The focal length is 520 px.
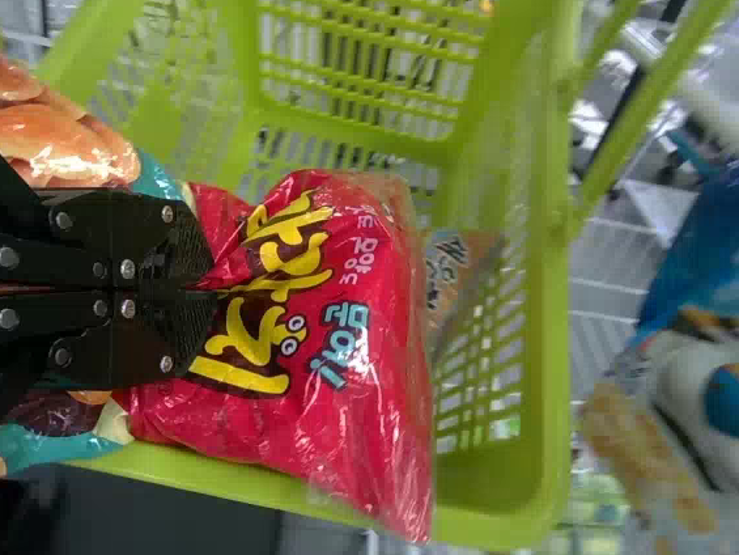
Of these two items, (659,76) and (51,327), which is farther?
(659,76)

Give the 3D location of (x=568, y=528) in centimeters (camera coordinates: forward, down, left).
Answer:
(58.0, 29.1, -23.0)

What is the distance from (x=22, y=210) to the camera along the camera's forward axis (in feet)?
0.372

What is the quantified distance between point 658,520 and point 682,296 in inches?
6.27

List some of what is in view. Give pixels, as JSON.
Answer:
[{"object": "brownish bag", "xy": [453, 268]}, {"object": "red snack bag", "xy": [345, 327]}]

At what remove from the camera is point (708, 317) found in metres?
0.344

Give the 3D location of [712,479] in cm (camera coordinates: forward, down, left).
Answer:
(31.1, 12.8, -21.6)

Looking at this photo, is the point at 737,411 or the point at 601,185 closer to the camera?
the point at 601,185

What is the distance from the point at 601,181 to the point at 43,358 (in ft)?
0.613

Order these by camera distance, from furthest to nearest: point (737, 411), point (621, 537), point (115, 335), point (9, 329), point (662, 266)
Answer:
point (621, 537) > point (662, 266) > point (737, 411) > point (115, 335) > point (9, 329)

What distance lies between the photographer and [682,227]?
38.5cm

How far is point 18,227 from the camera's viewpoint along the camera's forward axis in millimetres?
114

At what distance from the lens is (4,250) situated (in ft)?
0.347

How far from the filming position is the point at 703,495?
0.315m

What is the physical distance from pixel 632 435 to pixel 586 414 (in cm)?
5.0

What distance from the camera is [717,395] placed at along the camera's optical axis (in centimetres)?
32.1

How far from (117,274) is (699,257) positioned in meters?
0.377

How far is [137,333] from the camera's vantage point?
14.3cm
